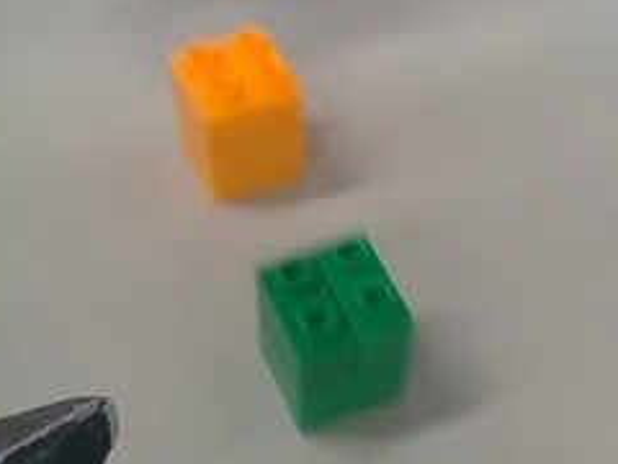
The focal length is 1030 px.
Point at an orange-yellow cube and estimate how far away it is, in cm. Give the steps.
Pixel: (238, 88)
Edges: (222, 39), (261, 191)
Apparent size = sqrt((261 - 222)^2 + (191 - 39)^2) = 157 px
Real size: about 4.6 cm
Depth = focal length * real size / apparent size = 1030 * 4.6 / 157 = 30.2 cm
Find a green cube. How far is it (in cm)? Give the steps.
Pixel: (336, 323)
Edges: (307, 250), (363, 408)
Apparent size = sqrt((363 - 307)^2 + (408 - 250)^2) = 168 px
Real size: about 4.4 cm
Depth = focal length * real size / apparent size = 1030 * 4.4 / 168 = 27.0 cm
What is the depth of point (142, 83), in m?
0.335
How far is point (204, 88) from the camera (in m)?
0.288
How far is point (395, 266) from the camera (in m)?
0.297
